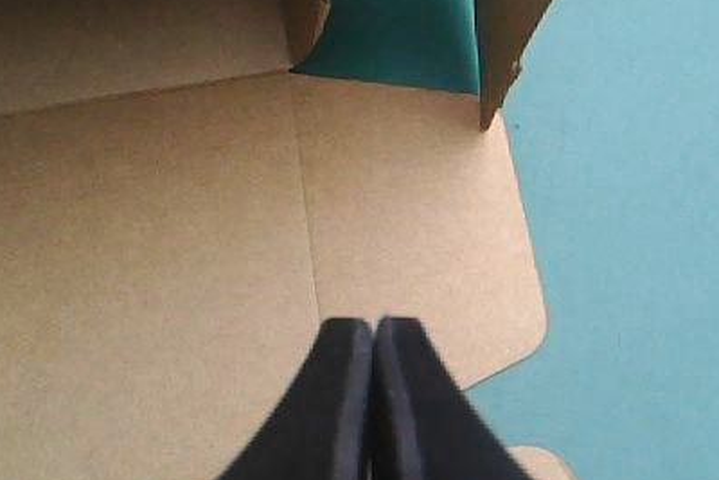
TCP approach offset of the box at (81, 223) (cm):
26.0
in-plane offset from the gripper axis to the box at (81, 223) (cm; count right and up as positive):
-12.8, -10.1
